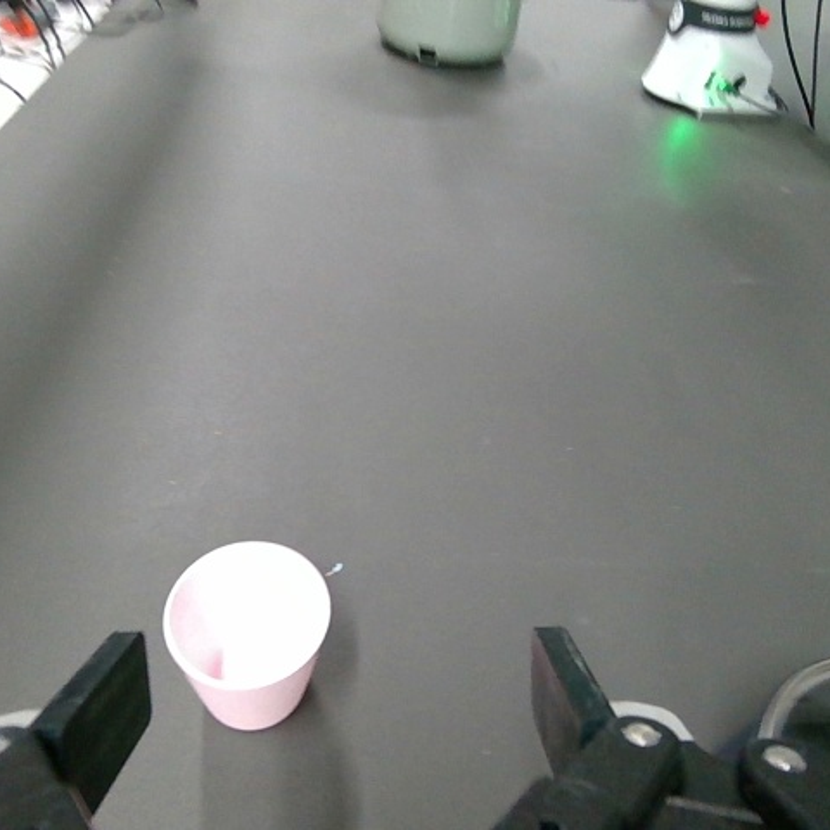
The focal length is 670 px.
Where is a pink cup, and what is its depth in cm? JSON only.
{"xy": [248, 609], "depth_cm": 36.5}
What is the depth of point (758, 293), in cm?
71.6
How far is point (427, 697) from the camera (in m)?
0.376
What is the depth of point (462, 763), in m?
0.353
